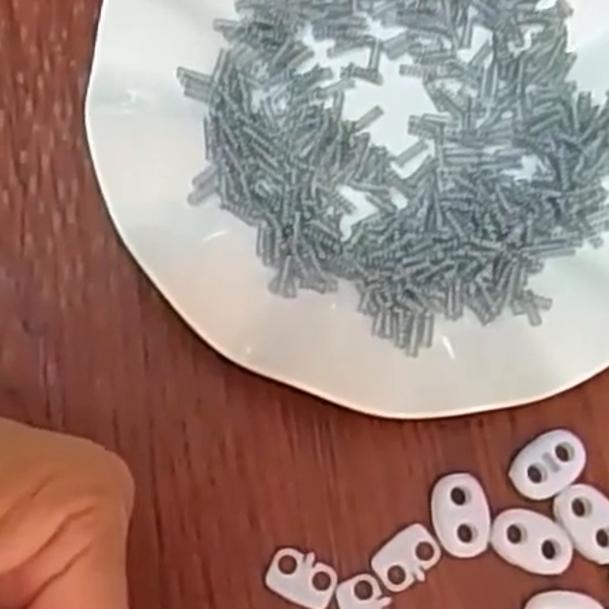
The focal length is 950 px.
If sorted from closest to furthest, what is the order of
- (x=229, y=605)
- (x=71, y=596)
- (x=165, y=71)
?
(x=71, y=596)
(x=229, y=605)
(x=165, y=71)

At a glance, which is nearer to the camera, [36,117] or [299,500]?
[299,500]

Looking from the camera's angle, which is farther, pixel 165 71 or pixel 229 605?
pixel 165 71

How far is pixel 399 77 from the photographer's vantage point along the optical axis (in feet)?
0.998

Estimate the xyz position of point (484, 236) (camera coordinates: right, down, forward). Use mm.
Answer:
(53, -20, 282)

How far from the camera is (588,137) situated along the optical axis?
29.4 cm

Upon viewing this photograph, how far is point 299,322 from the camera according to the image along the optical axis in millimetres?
267

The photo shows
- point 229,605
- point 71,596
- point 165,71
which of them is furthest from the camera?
point 165,71

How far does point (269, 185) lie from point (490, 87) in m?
0.079

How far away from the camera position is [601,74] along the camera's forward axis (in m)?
0.301

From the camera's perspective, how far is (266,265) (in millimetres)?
274

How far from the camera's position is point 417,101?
30.2cm

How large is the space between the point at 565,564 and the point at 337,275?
0.337 feet

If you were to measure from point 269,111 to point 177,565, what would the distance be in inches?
5.43

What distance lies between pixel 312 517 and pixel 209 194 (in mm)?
98

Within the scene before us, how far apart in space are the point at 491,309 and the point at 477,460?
4.3cm

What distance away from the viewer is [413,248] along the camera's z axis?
0.281m

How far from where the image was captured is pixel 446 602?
10.34 inches

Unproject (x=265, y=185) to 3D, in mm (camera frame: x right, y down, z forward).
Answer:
(-12, -35, 285)

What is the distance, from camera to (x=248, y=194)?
0.283 metres

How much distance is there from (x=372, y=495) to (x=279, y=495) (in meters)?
0.026

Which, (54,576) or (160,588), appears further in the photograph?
(160,588)

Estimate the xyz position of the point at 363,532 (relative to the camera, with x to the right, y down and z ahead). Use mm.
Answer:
(17, 64, 268)
